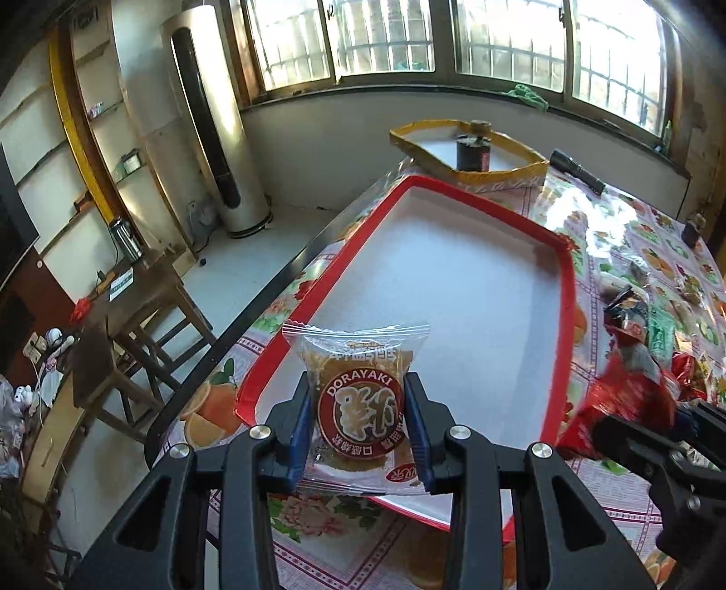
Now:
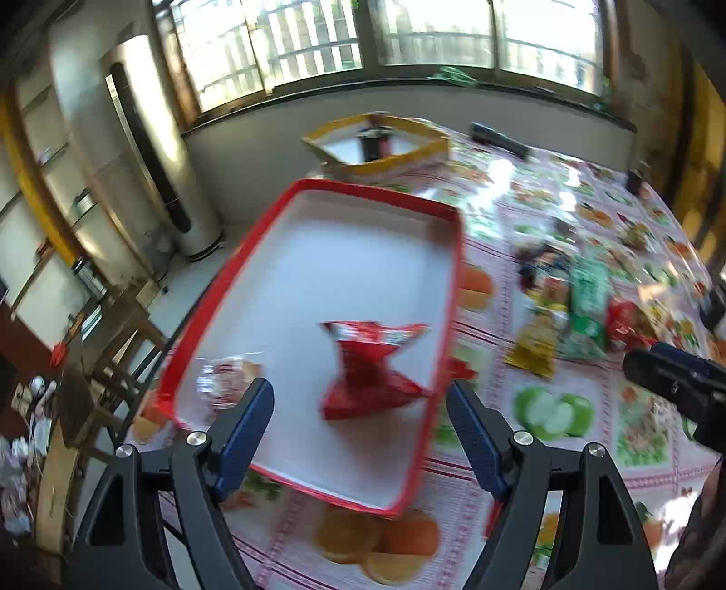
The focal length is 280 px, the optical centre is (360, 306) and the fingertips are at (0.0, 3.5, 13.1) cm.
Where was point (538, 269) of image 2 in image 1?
[624, 312]
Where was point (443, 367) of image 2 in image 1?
[557, 397]
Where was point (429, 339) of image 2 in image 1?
[540, 367]
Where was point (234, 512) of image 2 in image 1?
[317, 538]
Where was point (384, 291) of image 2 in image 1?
[498, 311]
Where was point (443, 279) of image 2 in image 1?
[554, 310]
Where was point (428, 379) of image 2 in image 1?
[539, 408]
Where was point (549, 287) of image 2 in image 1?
[633, 331]
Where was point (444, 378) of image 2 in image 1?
[559, 409]
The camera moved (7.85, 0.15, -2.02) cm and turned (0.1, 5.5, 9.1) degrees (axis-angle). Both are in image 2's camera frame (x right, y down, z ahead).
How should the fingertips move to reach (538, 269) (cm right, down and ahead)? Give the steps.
Same point in image 1: (624, 312)
Lens distortion: too large to triangulate
Depth by eye ≈ 25.2 cm
Right of the camera ≈ 19.0 cm
Down from the camera ≈ -3.9 cm
Offset = (right, down, depth) - fingertips = (19.0, -3.9, 25.2) - (0.0, 3.5, 13.1) = (19.0, -7.4, 12.1) cm
Is that point where the fingertips would close? no
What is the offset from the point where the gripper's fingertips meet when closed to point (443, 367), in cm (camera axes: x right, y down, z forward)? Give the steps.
Same point in image 1: (557, 397)
Lens distortion: too large to triangulate
Depth by eye ≈ 19.2 cm
Right of the camera ≈ 6.0 cm
Down from the camera ≈ 4.4 cm
Offset = (right, down, depth) - fingertips = (6.0, 4.4, 19.2) - (0.0, 3.5, 13.1) = (6.0, 0.9, 6.1) cm
Is that point where the fingertips would close? no
